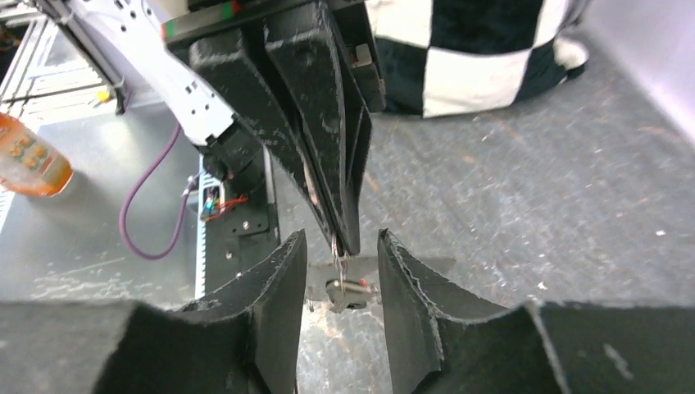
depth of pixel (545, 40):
54.5 centimetres
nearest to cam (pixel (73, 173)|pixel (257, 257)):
pixel (257, 257)
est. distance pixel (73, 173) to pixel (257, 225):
38.3 centimetres
